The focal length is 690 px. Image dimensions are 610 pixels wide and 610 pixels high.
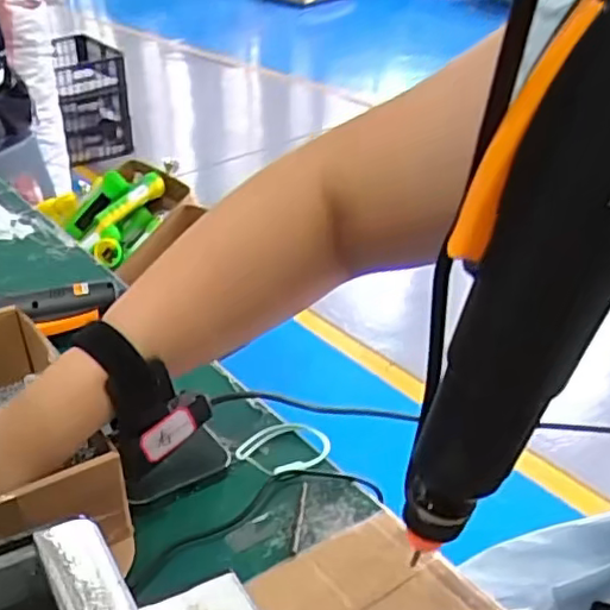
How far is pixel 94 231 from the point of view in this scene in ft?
4.381

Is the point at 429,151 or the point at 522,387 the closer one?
the point at 522,387

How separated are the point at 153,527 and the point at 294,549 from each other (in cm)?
8.8

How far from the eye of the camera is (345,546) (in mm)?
403

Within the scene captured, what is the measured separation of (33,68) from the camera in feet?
6.456

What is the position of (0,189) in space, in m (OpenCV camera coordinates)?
(-0.378, -0.144, 0.843)

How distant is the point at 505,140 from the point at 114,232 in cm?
120.7

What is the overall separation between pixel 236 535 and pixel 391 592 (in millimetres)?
96

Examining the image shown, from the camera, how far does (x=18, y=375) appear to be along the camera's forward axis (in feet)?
1.680

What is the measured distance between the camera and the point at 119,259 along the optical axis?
4.415 feet

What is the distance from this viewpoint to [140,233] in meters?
1.465

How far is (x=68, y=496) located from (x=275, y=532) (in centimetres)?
13.1

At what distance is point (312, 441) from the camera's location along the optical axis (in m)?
0.485

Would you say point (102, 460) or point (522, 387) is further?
point (102, 460)

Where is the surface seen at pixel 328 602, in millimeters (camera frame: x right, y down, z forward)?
(14, 163, 367)

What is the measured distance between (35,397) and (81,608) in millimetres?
199

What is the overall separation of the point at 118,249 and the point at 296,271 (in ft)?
3.318

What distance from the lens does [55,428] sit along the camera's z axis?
1.182ft

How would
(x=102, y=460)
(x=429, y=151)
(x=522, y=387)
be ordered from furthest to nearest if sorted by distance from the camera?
(x=429, y=151) → (x=102, y=460) → (x=522, y=387)

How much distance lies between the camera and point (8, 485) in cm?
34.3

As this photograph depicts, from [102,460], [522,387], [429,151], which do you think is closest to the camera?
[522,387]

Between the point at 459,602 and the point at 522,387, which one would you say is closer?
the point at 522,387

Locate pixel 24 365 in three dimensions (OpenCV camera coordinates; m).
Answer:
(-0.219, 0.045, 0.511)
